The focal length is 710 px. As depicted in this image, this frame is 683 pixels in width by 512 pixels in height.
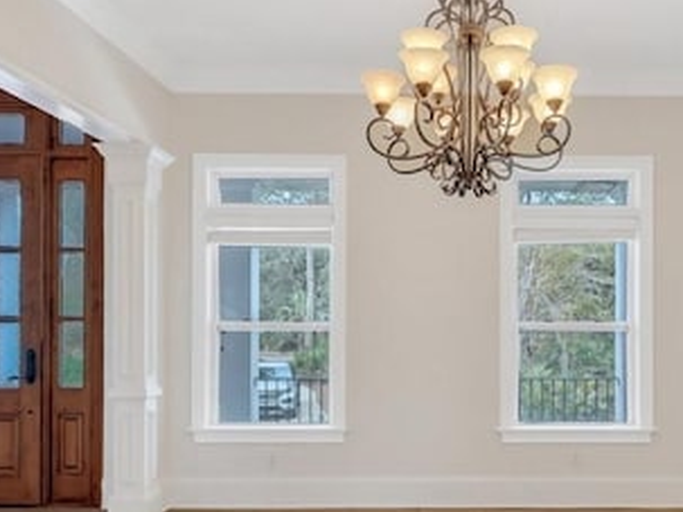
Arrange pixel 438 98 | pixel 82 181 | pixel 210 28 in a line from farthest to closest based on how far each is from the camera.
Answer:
1. pixel 82 181
2. pixel 210 28
3. pixel 438 98

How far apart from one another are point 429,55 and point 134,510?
11.3 ft

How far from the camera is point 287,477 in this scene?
5.05m

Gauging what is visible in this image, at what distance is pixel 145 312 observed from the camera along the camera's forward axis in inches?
192

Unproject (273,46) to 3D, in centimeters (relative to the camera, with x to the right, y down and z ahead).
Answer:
(-40, -134, 488)

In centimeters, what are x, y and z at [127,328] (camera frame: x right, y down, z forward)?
(-135, 48, 482)

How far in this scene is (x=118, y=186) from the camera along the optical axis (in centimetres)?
499

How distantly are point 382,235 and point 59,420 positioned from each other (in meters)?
2.68

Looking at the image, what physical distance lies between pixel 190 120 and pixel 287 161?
0.74 meters

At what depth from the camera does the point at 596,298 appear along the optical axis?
5.00m

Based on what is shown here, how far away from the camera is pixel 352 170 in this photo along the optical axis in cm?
521

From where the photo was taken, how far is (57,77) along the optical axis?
392 centimetres

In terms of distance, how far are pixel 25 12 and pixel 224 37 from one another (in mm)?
1315

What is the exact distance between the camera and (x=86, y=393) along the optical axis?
5405 millimetres

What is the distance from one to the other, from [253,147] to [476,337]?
2.10 m

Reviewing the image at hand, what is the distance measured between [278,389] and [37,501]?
1885mm

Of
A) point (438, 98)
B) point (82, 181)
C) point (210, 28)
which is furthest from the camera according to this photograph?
point (82, 181)

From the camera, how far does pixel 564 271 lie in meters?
5.04

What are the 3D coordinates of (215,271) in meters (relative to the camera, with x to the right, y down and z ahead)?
(-0.89, 0.13, 5.41)

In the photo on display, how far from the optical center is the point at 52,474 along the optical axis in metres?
5.37

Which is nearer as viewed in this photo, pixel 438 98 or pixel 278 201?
pixel 438 98

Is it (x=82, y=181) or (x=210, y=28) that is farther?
(x=82, y=181)
